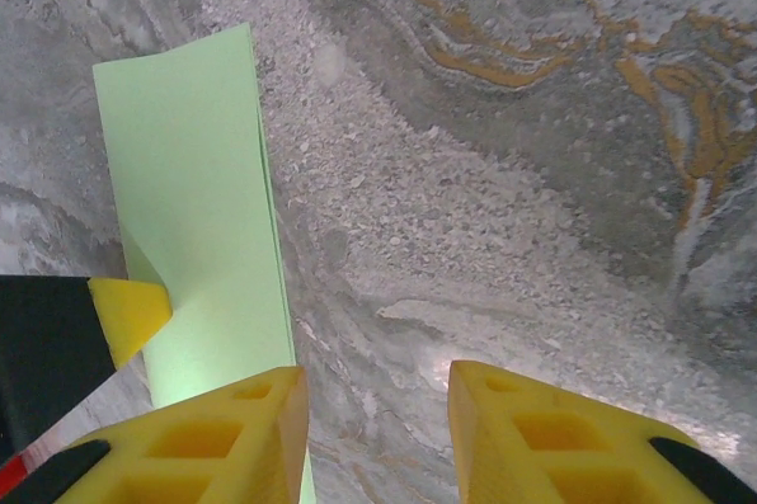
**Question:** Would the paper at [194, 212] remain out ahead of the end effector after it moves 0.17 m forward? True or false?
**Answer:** false

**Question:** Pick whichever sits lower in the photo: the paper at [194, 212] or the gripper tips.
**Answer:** the gripper tips

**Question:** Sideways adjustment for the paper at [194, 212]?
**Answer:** left: 0.073 m

